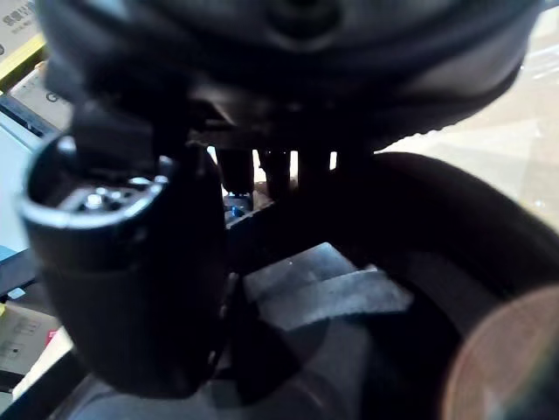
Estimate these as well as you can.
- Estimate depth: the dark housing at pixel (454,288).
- approx. 0.080 meters
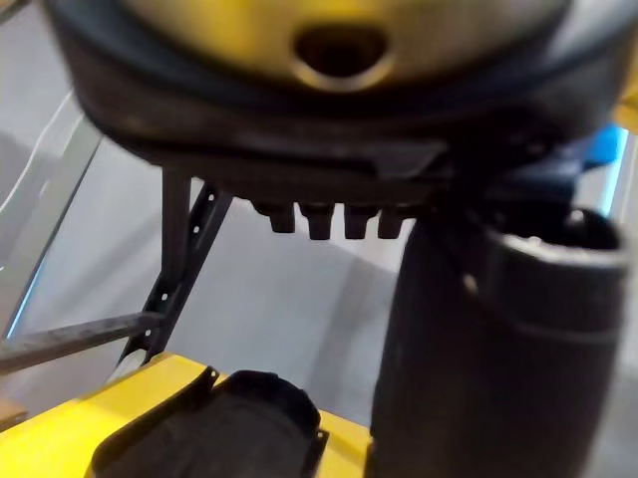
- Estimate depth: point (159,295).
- approx. 0.484 meters
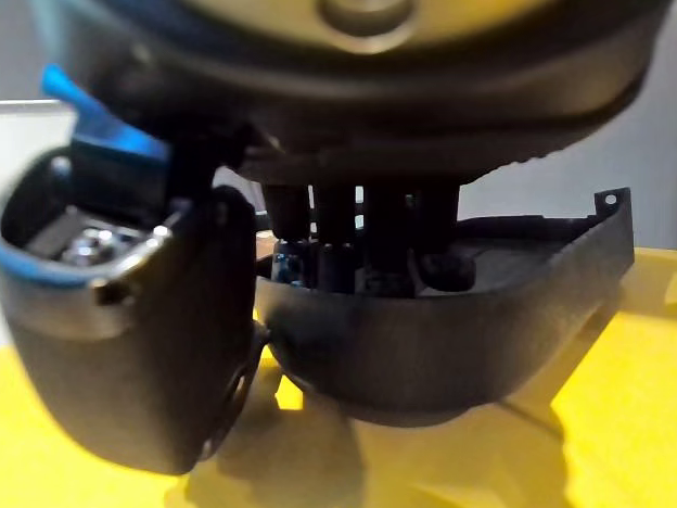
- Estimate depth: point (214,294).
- approx. 0.073 meters
